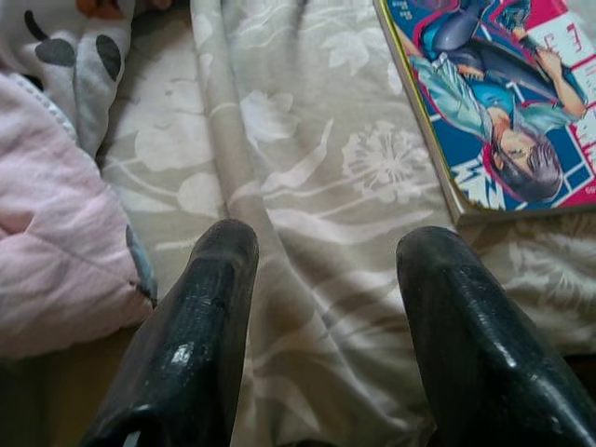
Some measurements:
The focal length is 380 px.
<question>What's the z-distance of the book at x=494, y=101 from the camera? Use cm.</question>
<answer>About 25.0 cm from the camera.</answer>
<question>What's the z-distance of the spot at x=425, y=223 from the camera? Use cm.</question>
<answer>About 21.9 cm from the camera.</answer>
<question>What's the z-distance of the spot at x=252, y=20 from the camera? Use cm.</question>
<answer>About 27.3 cm from the camera.</answer>
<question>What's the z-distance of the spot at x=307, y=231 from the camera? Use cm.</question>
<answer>About 21.0 cm from the camera.</answer>
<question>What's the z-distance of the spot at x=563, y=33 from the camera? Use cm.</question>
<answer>About 28.1 cm from the camera.</answer>
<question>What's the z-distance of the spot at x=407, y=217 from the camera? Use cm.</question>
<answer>About 22.0 cm from the camera.</answer>
